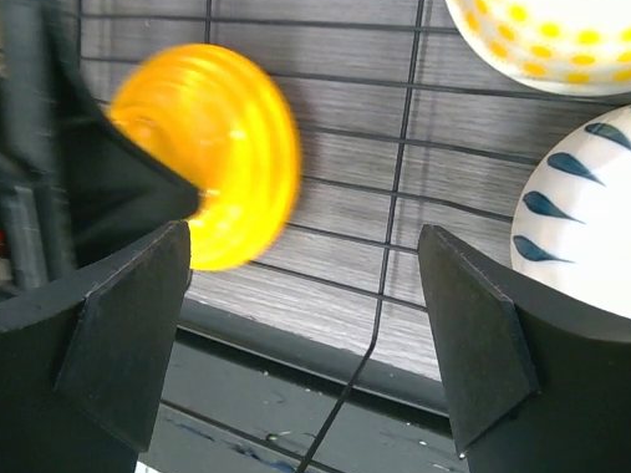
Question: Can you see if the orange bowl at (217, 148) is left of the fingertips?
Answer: yes

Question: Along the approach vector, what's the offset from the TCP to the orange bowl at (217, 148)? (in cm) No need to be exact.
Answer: 7

